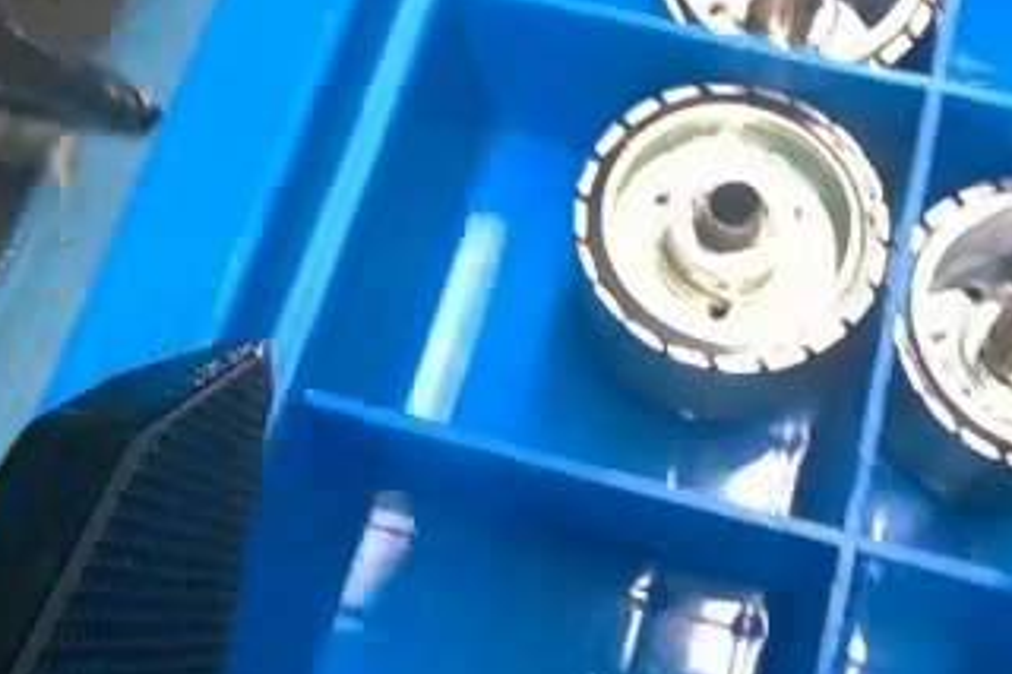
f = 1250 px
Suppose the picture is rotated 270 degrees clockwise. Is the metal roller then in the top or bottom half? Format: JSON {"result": "top"}
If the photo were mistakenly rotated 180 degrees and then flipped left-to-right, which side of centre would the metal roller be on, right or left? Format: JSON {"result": "right"}
